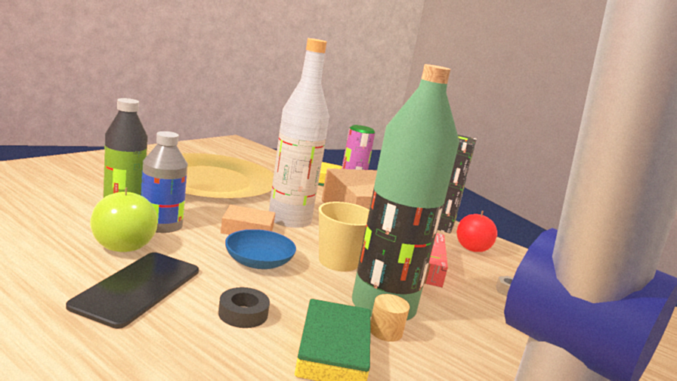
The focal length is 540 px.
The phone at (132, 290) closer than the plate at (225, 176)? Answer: yes
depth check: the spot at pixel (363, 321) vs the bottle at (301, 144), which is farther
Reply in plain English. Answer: The bottle at (301, 144) is deeper.
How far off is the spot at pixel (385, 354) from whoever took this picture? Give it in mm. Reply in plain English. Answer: The depth is 611 millimeters.
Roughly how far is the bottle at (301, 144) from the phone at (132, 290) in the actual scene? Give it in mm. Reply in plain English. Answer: It's about 343 millimeters.
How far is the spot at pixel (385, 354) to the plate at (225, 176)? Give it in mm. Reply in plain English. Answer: About 576 millimeters apart.
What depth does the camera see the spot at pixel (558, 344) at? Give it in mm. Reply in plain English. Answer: The camera is 395 millimeters from the spot at pixel (558, 344).
